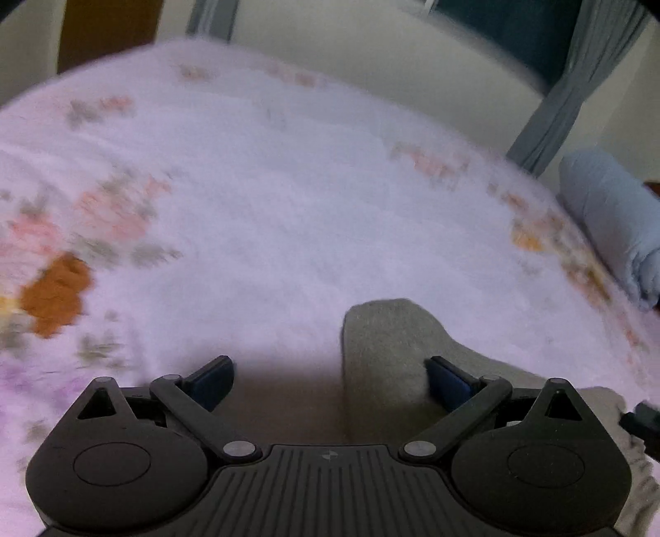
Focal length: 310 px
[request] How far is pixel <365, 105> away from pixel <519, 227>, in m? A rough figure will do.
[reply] around 0.42 m
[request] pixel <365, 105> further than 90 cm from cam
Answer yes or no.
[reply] no
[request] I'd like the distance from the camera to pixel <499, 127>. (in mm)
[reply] around 1214 mm
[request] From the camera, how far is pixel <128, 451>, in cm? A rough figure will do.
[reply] around 5 cm
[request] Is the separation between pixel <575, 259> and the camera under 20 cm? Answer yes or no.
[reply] no
